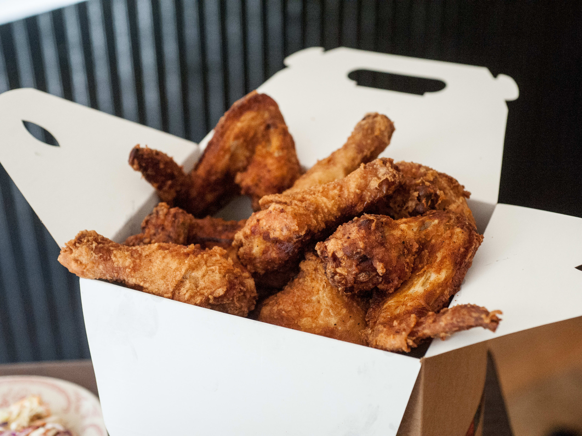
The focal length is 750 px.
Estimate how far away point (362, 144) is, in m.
0.487
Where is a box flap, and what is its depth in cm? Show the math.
Location: (415, 118)
Opposite edges: (263, 83), (504, 134)
Size in the image = sqrt((504 - 263)^2 + (134 - 83)^2) = 246 px
True size: about 18.2 cm
Depth = focal length * true size / size in the image = 750 * 18.2 / 246 = 55.5 cm
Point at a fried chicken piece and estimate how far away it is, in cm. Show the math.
Location: (164, 272)
Opposite edges: (61, 249), (255, 291)
Size in the image = sqrt((255 - 61)^2 + (291 - 249)^2) = 198 px
True size: about 11.3 cm
Depth = focal length * true size / size in the image = 750 * 11.3 / 198 = 42.8 cm
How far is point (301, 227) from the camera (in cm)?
42.6
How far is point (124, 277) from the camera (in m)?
0.423
